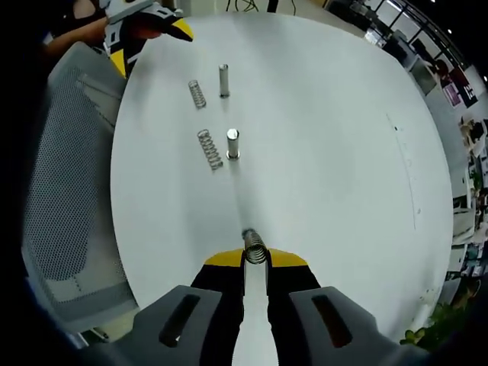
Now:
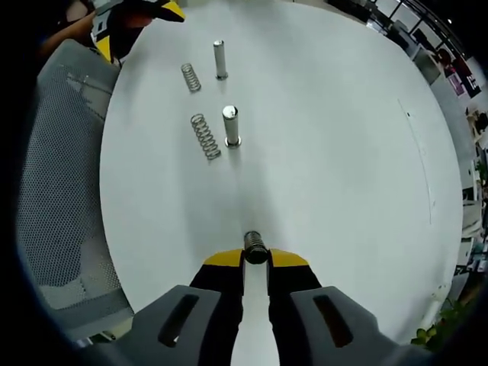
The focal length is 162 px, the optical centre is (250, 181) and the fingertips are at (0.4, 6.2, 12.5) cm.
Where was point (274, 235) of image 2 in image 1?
[270, 237]
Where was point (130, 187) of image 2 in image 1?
[139, 191]
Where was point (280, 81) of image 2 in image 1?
[277, 101]
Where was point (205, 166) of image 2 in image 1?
[208, 175]
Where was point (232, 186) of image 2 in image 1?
[231, 193]
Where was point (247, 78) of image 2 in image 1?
[247, 98]
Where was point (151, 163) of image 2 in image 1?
[160, 170]
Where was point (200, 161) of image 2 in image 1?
[204, 170]
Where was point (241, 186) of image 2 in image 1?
[239, 193]
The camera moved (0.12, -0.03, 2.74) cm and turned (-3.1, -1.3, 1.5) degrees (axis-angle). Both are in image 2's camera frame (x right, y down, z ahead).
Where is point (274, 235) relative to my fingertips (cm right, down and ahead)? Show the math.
Same point in image 1: (270, 237)
Lens distortion: small
With the camera's turn undone = (270, 237) rotated by (3.1, 1.3, -1.5) degrees = (275, 227)
Disparity in y = 227 - 235 = -8 px, too small to triangulate
Estimated depth ~ 14.8 cm
Right of the camera ~ 2.4 cm
Down from the camera ~ 5.3 cm
From the fingertips = (right, down, depth) - fingertips = (2.4, 5.3, 14.8) - (0.4, 6.2, 12.5) = (2.0, -0.9, 2.3) cm
If I closed now, would that point be between the fingertips? no
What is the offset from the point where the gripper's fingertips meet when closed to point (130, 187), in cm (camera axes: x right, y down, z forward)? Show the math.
Same point in image 1: (139, 191)
Lens distortion: too large to triangulate
Estimated depth ~ 14.8 cm
Right of the camera ~ -13.8 cm
Down from the camera ~ 0.8 cm
From the fingertips = (right, down, depth) - fingertips = (-13.8, 0.8, 14.8) - (0.4, 6.2, 12.5) = (-14.2, -5.4, 2.3) cm
If I closed now, would that point be between the fingertips? no
